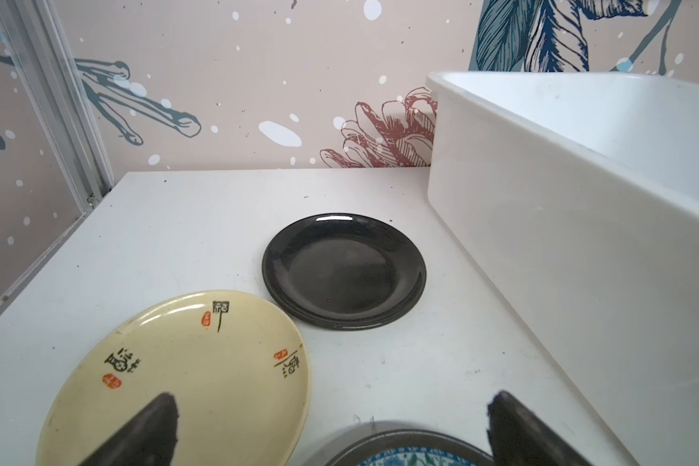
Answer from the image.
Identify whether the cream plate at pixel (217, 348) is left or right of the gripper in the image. left
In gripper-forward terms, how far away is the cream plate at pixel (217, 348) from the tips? 11.3 centimeters
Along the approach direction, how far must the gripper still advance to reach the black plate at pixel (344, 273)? 18.9 centimeters
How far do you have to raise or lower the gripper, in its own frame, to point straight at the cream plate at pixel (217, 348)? down by 9.6 centimeters
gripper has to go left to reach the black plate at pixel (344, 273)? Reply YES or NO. NO
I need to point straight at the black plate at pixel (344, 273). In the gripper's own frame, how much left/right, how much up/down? right by 1.6 centimeters and down by 8.4 centimeters
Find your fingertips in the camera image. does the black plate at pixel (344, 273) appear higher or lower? higher
